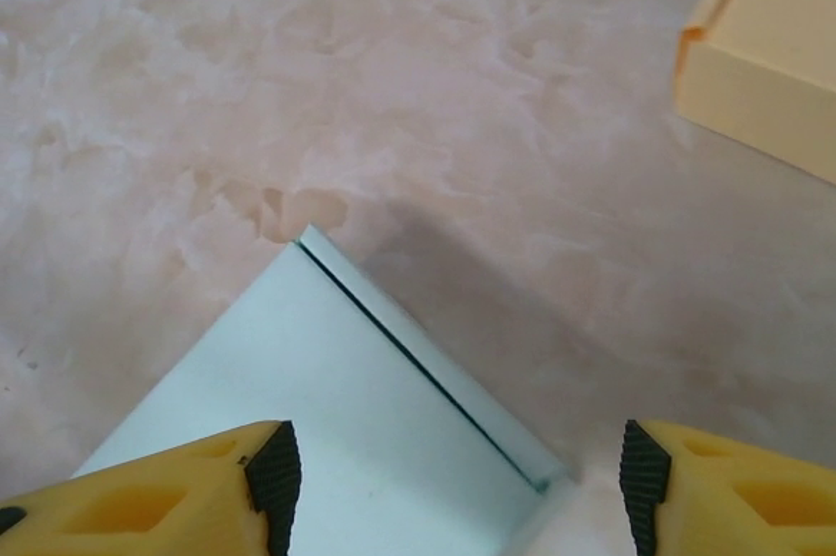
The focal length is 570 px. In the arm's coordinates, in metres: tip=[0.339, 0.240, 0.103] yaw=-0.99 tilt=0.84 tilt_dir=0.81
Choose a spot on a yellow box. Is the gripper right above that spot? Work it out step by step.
Yellow box: at (796, 58)
Going straight down, the gripper lands at: (509, 448)
Gap right in the image ≈ 0.083 m
Gap up in the image ≈ 0.099 m
Image right, in the arm's axes = (cos(yaw), sin(yaw)) = (cos(-0.99), sin(-0.99)) = (0.549, -0.836)
Image up, in the arm's axes = (-sin(yaw), cos(yaw)) = (0.836, 0.549)
Move = gap right * image right + gap up * image up = 0.083 * (0.549, -0.836) + 0.099 * (0.836, 0.549) = (0.128, -0.015) m
New position = tip + move = (0.339, 0.240) + (0.128, -0.015) = (0.467, 0.225) m
Length of the move = sqrt(0.128^2 + (-0.015)^2) = 0.129 m
Lined up (within 0.02 m)? 0.129 >= 0.02, so no
